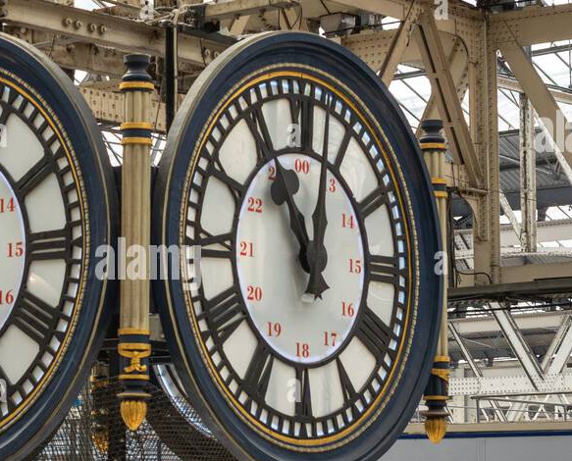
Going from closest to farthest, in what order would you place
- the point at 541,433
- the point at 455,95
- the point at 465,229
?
the point at 541,433 → the point at 455,95 → the point at 465,229

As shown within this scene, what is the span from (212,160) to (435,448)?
13262 millimetres

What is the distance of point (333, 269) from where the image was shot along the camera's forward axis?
14.3 ft

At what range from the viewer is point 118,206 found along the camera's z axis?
12.8ft

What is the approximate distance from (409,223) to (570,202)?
46033 millimetres

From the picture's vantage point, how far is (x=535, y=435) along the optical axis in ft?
53.8

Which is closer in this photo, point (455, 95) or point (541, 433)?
point (541, 433)

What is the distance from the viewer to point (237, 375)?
3981 millimetres

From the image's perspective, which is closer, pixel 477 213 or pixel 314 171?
pixel 314 171

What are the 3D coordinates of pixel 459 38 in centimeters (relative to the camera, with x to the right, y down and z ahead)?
(241, -267, 2151)

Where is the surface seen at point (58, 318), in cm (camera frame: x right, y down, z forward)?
(-59, 23, 385)

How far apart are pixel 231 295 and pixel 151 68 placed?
4.97 feet

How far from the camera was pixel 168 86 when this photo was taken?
4.78 meters

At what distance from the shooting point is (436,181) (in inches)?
187

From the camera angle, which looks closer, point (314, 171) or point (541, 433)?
point (314, 171)

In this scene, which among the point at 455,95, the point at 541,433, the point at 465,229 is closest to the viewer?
the point at 541,433

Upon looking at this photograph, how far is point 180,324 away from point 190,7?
4.56 ft

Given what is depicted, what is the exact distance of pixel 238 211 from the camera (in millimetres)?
4100

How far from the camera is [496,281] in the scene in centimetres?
2106

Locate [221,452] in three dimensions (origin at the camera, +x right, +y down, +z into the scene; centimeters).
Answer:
(-18, 63, 427)

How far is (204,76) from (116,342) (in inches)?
29.7

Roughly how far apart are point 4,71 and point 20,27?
0.60 m

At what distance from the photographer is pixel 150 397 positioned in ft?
14.1
